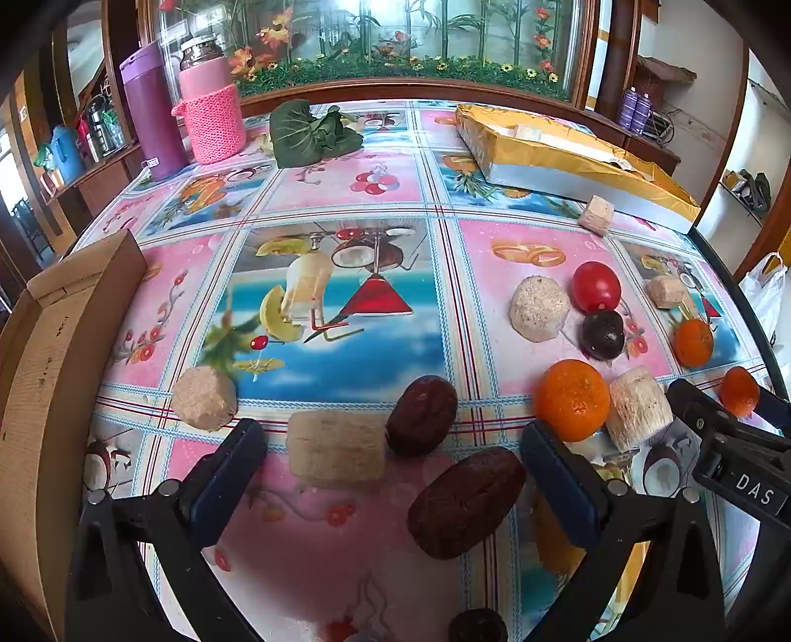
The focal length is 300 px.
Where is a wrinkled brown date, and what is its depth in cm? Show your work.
Position in the image: (424, 413)
Edge pixels: (401, 454), (444, 379)
Size in the image = sqrt((444 - 401)^2 + (454 - 379)^2) = 86 px
Real size: about 3.1 cm
Distance from the camera = focal length * real size / size in the image = 300 * 3.1 / 86 = 10.8 cm
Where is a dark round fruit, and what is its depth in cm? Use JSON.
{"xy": [602, 337], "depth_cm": 12.1}
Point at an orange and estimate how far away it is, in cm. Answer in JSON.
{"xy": [572, 395], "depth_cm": 9.6}
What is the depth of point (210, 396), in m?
0.103
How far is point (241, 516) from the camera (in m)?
0.090
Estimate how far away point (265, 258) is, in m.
0.174
